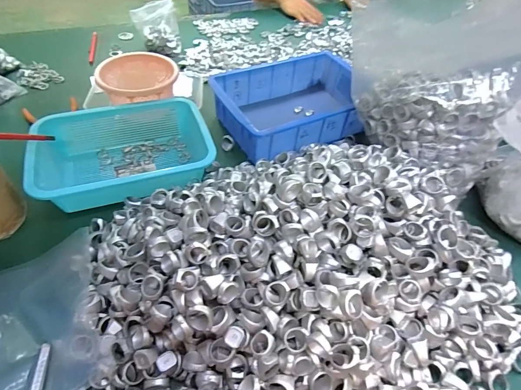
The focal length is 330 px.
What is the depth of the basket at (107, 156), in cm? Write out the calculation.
Edges: (22, 178), (212, 139)
True span ≈ 32.3 cm
Apparent span = √((212 − 22)² + (178 − 139)²) = 194 px
Depth = focal length × true span / apparent span = 330 × 32.3 / 194 = 54.9 cm
